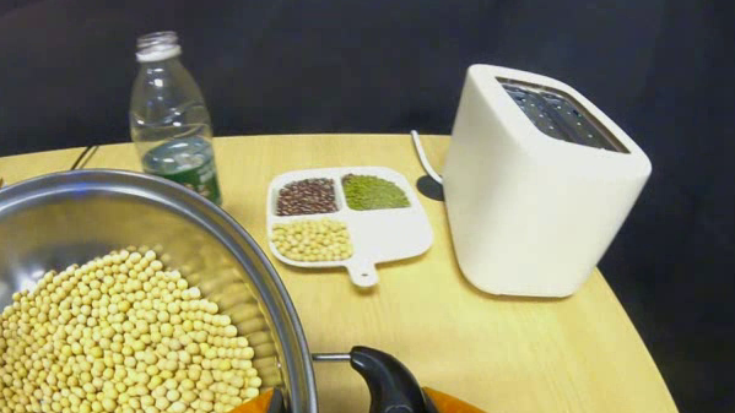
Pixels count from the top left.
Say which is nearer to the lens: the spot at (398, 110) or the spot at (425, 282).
the spot at (425, 282)
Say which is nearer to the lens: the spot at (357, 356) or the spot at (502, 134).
the spot at (357, 356)
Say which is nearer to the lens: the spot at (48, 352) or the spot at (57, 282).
the spot at (48, 352)
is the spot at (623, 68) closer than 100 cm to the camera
yes
